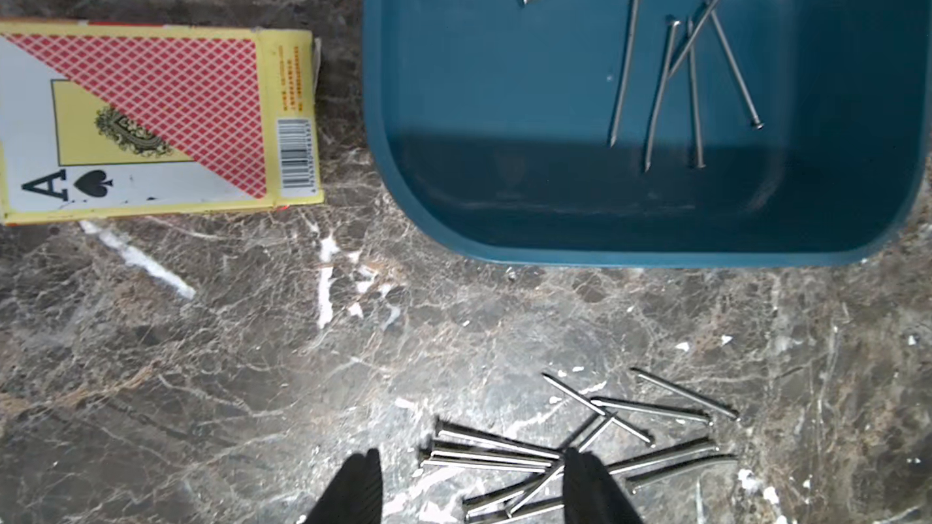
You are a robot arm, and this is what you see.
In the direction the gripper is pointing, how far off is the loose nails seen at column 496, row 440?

That'd be 89 millimetres.

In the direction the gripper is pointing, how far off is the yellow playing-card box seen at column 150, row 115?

That'd be 100 millimetres.

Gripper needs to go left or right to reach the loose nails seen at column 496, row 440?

The answer is right.

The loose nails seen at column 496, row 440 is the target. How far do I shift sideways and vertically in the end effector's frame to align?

Move the gripper 11 millimetres to the right and 102 millimetres down.

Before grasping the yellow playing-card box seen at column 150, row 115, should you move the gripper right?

No.

